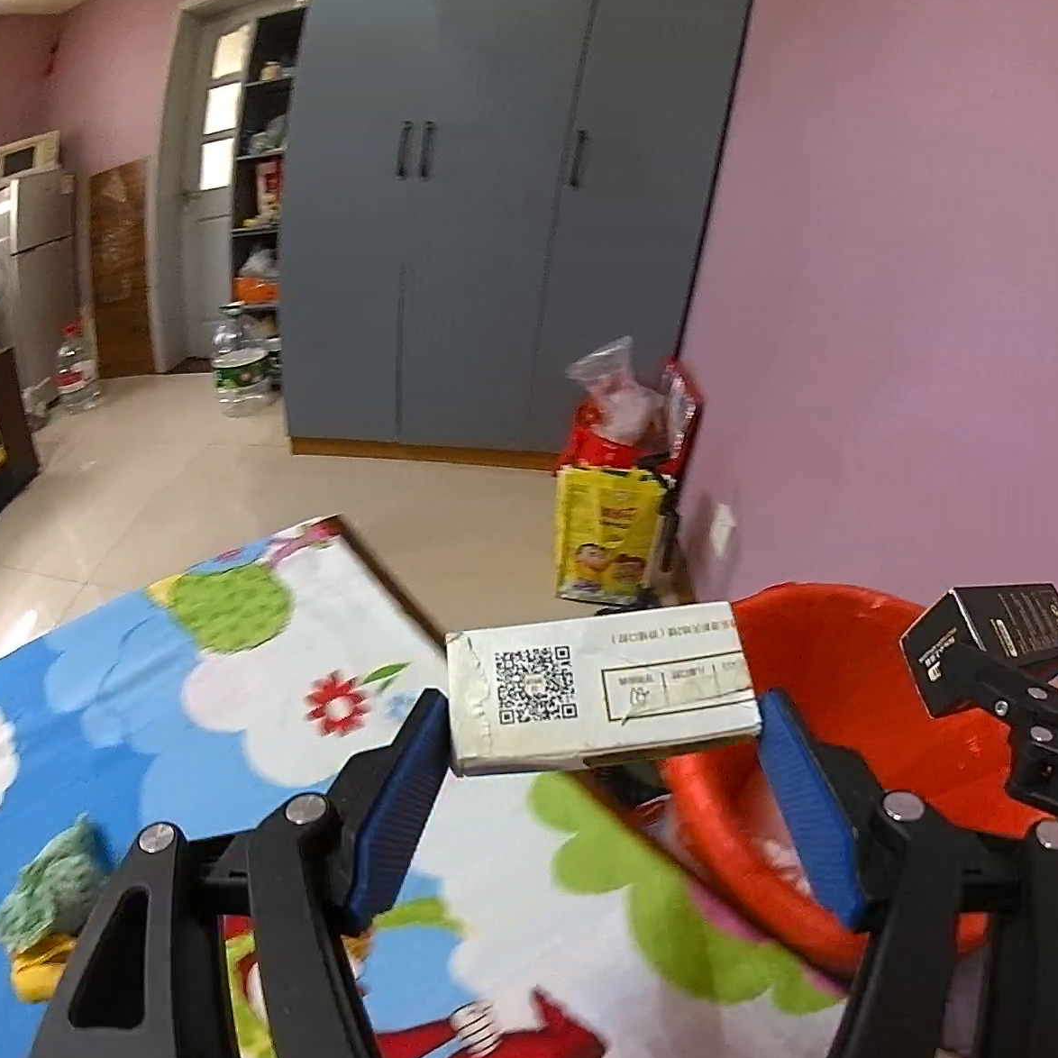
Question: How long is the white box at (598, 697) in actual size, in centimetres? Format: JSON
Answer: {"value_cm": 6}

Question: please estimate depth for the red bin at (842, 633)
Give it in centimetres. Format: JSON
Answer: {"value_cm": 38}

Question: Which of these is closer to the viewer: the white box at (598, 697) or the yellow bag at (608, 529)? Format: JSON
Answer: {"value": "white box"}

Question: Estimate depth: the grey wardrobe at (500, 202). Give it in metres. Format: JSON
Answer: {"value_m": 1.23}

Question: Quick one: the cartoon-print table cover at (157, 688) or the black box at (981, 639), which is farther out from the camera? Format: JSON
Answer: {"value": "cartoon-print table cover"}

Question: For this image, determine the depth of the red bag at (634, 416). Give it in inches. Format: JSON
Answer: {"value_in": 58}

